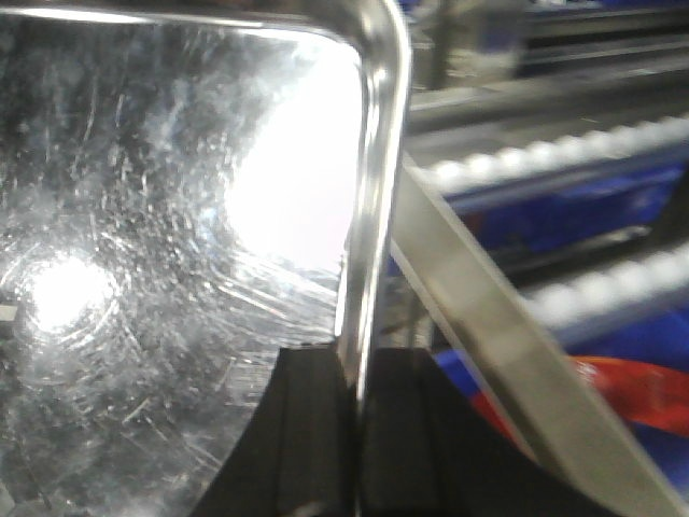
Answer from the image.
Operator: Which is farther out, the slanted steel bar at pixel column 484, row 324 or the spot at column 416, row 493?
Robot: The slanted steel bar at pixel column 484, row 324
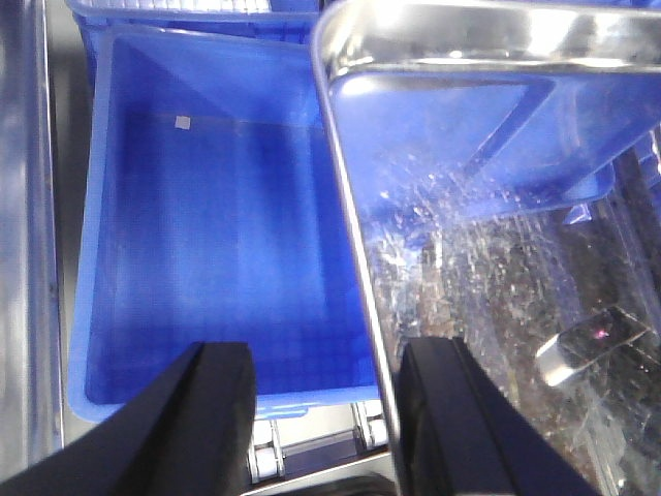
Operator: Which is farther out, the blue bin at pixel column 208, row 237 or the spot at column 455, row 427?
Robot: The blue bin at pixel column 208, row 237
